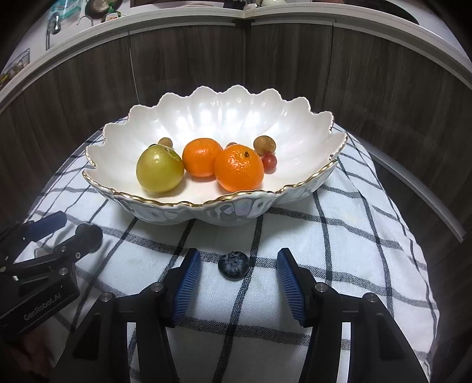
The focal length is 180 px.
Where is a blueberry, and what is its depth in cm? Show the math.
Pixel: (233, 264)
Opposite edges: (217, 266), (249, 266)
Size in pixels = 249 - 217 = 32 px
True size ≈ 2.2 cm
Depth = focal length × true size / size in pixels = 180 × 2.2 / 32 = 12.4 cm
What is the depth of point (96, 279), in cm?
11.1
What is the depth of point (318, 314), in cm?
6.2
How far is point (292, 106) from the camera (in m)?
0.230
